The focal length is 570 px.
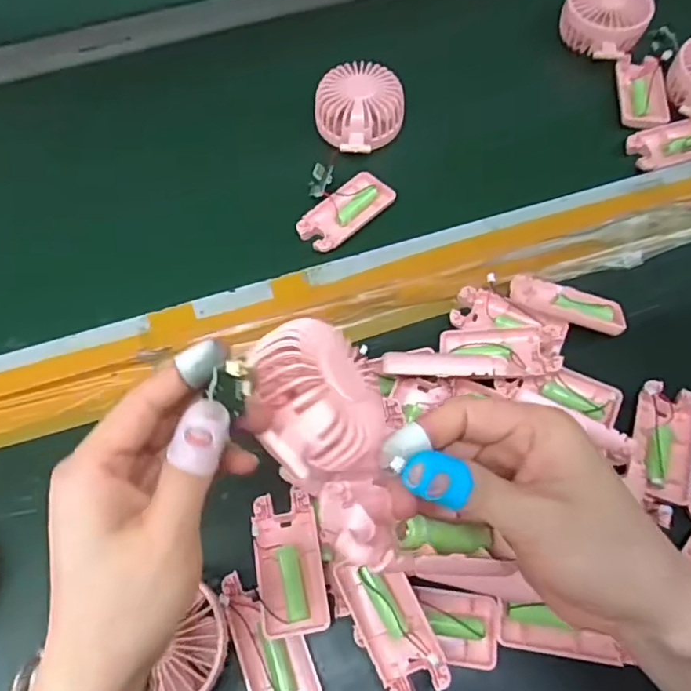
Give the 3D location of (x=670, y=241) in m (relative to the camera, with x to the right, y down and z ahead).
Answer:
(0.299, -0.095, 0.537)

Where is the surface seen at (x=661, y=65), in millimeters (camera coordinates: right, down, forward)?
(321, -285, 597)

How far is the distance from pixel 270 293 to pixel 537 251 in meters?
0.243

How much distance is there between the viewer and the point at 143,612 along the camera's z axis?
21.0 centimetres

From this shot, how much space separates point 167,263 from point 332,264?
23.4 centimetres

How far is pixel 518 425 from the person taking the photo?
239 millimetres

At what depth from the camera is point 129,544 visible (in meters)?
0.205

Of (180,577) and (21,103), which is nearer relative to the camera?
(180,577)

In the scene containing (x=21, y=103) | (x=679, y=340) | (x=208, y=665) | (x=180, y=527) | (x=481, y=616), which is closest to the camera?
(x=180, y=527)

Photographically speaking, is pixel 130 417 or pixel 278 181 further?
pixel 278 181

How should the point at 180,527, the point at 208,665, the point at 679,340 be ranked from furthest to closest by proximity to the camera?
the point at 679,340
the point at 208,665
the point at 180,527

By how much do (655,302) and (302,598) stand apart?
395mm

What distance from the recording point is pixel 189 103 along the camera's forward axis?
24.35 inches

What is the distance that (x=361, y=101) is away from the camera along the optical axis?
1.790ft

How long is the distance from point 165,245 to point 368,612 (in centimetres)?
45.0

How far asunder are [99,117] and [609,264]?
0.534 metres

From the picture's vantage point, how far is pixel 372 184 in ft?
1.786

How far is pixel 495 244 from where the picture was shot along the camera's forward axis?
0.514 m

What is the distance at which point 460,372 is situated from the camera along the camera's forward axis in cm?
42.5

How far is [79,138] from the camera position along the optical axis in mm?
594

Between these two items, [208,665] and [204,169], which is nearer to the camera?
[208,665]

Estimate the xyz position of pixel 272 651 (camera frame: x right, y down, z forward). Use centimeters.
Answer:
(-4.9, 20.6, 37.5)

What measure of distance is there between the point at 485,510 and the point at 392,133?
0.431m
